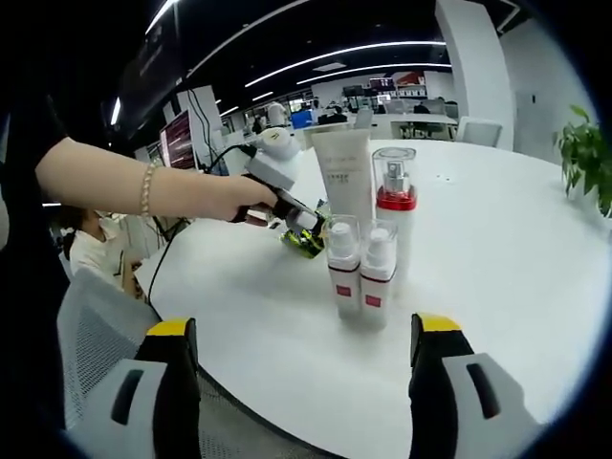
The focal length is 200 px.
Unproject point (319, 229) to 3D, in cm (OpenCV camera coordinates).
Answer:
(2.5, 0.0, 30.6)

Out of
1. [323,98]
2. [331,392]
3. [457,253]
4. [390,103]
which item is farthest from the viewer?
[323,98]

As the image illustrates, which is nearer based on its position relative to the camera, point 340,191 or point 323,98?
point 340,191

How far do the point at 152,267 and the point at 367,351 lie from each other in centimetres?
54.1

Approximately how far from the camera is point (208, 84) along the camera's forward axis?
146.95 inches

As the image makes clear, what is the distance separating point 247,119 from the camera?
4.937 m

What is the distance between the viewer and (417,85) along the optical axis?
13.566ft

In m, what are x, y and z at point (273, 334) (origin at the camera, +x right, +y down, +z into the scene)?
(-0.035, 0.127, 0.221)

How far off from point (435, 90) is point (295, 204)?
669.9 centimetres

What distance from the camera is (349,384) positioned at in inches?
5.89

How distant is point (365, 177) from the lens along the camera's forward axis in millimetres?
182

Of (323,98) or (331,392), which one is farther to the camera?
(323,98)

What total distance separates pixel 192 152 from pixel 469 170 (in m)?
0.921

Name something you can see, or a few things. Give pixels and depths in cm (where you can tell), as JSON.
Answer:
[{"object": "table", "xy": [497, 239]}, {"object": "tall white tube", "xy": [341, 180], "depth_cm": 19.5}, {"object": "green-edged sachet", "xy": [308, 240], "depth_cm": 32.6}, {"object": "clear-capped pump bottle", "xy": [394, 206]}]

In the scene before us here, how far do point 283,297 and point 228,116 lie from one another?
19.805 feet

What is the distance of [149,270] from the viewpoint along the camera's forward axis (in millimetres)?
423

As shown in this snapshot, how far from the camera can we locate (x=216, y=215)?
0.250 meters

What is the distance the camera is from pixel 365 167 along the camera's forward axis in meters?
0.177
